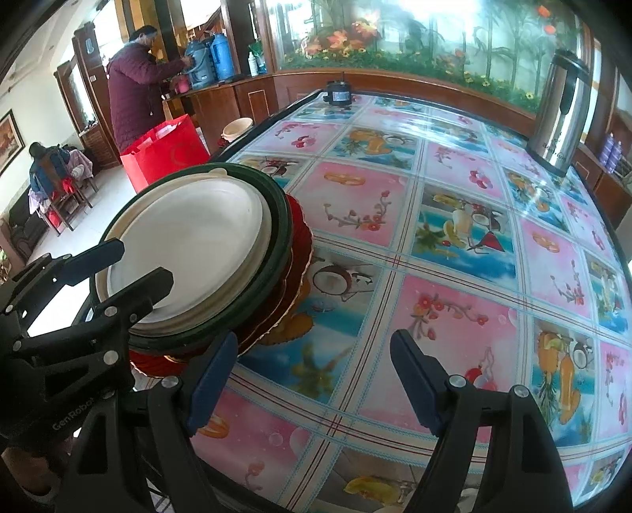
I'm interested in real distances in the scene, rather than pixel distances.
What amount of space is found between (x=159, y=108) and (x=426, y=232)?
5.113 ft

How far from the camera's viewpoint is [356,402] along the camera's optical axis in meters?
0.139

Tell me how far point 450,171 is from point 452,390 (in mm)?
313

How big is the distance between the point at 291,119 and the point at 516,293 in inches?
18.77

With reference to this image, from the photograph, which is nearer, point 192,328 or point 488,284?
point 192,328

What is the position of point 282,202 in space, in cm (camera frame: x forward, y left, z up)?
(17.1, 2.2, 4.6)

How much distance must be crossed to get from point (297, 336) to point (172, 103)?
2123 mm

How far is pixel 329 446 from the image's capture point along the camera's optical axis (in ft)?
0.400

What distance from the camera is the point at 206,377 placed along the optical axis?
0.072 meters

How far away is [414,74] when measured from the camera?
847 mm

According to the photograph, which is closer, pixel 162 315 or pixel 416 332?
pixel 162 315

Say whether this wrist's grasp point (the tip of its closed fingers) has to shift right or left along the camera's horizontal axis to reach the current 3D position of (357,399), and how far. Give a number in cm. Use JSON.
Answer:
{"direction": "right", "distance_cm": 2.7}

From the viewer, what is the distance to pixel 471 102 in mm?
787

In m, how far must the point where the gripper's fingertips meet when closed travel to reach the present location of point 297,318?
0.052

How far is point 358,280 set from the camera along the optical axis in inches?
7.70

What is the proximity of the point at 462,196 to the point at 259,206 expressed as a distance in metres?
0.241

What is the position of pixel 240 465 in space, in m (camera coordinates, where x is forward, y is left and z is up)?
(0.115, 0.048, -0.130)

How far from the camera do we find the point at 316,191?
10.60 inches

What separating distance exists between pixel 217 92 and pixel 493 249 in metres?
1.584

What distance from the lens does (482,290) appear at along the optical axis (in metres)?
0.175

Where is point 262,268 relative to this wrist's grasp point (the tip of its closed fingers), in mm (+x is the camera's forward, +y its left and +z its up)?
(11, 31, 35)

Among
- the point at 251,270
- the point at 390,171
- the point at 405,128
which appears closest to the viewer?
the point at 251,270

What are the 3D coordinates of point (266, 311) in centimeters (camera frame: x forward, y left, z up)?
(14.1, 2.8, -2.6)

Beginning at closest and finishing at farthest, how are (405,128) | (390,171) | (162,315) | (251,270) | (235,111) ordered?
(162,315) → (251,270) → (390,171) → (405,128) → (235,111)

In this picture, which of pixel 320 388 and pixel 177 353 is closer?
pixel 177 353

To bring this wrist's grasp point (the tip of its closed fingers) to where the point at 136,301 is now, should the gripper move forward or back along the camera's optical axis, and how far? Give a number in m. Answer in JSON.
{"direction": "back", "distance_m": 0.041}

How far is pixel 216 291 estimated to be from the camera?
0.123m
